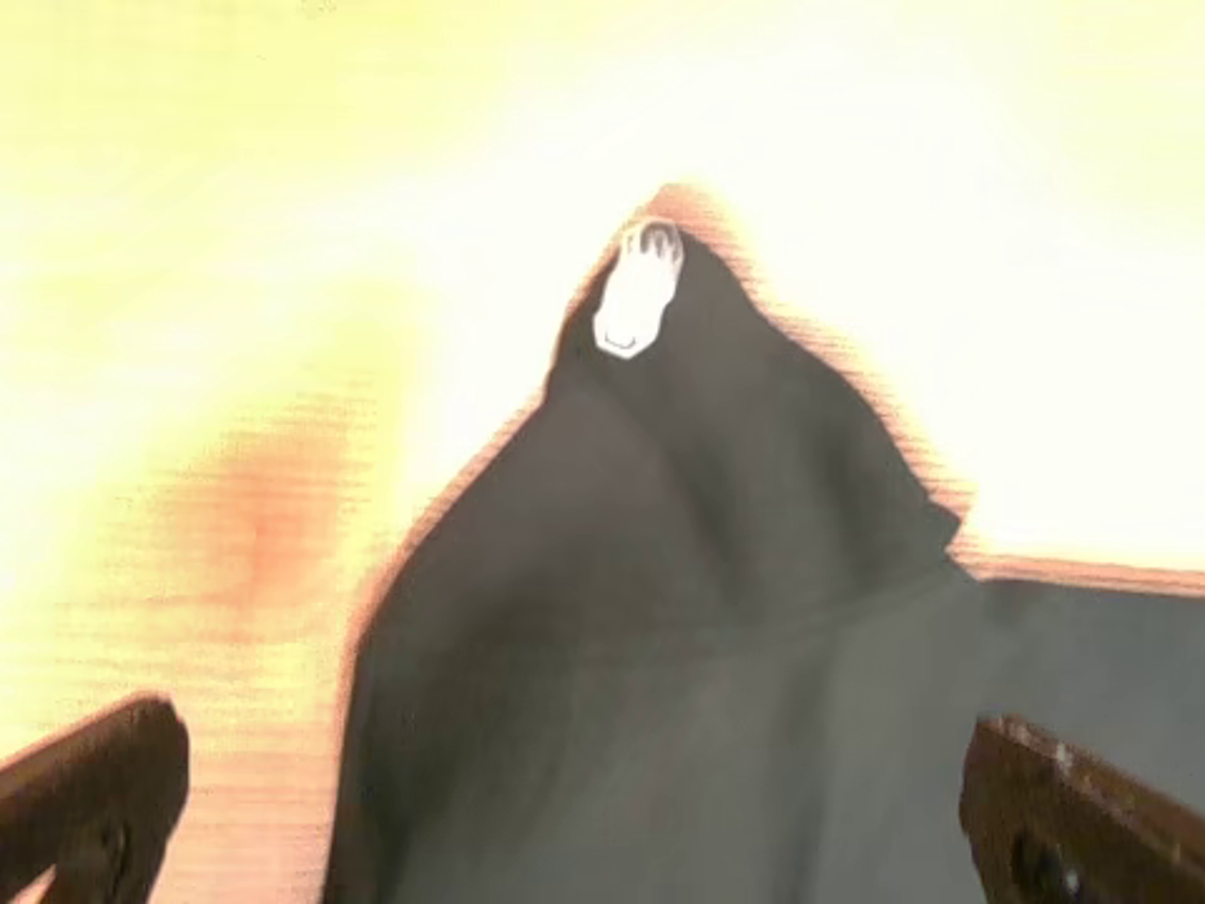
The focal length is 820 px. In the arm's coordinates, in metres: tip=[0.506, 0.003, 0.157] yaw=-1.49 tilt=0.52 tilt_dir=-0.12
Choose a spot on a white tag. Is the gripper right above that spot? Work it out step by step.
White tag: at (641, 285)
Where the gripper would land: (518, 588)
Gap right in the picture ≈ 0.038 m
Gap up in the picture ≈ 0.096 m
Picture right, in the arm's axes = (cos(yaw), sin(yaw)) = (cos(-1.49), sin(-1.49)) = (0.081, -0.997)
Picture up, in the arm's axes = (-sin(yaw), cos(yaw)) = (0.997, 0.081)
Move = gap right * picture right + gap up * picture up = 0.038 * (0.081, -0.997) + 0.096 * (0.997, 0.081) = (0.099, -0.030) m
Goal = tip + move = (0.506, 0.003) + (0.099, -0.030) = (0.605, -0.027) m
Length of the move = sqrt(0.099^2 + (-0.030)^2) = 0.103 m
Lined up (within 0.02 m)? 0.103 >= 0.02, so no
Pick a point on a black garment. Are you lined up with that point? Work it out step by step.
Black garment: at (691, 656)
Where the gripper would land: (518, 588)
Gap right in the picture ≈ 0.054 m
Gap up in the picture ≈ -0.021 m
Picture right, in the arm's axes = (cos(yaw), sin(yaw)) = (cos(-1.49), sin(-1.49)) = (0.081, -0.997)
Picture up, in the arm's axes = (-sin(yaw), cos(yaw)) = (0.997, 0.081)
Move = gap right * picture right + gap up * picture up = 0.054 * (0.081, -0.997) + (-0.021) * (0.997, 0.081) = (-0.017, -0.056) m
Goal = tip + move = (0.506, 0.003) + (-0.017, -0.056) = (0.489, -0.053) m
Length of the move = sqrt((-0.017)^2 + (-0.056)^2) = 0.059 m
Lined up (within 0.02 m)? 0.059 >= 0.02, so no
